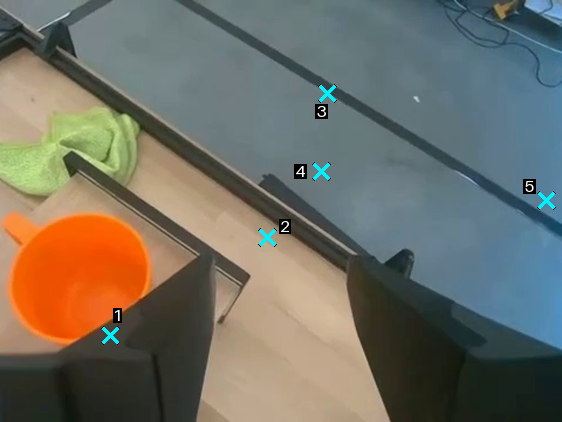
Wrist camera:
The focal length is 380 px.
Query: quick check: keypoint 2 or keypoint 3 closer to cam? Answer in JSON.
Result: {"answer": "keypoint 2"}
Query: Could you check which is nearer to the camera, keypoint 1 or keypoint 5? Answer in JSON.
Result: {"answer": "keypoint 1"}
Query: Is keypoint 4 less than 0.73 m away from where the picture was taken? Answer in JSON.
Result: {"answer": false}
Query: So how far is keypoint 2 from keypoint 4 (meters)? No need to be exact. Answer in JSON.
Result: {"answer_m": 1.3}
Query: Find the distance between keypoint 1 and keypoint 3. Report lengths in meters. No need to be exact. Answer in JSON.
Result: {"answer_m": 2.1}
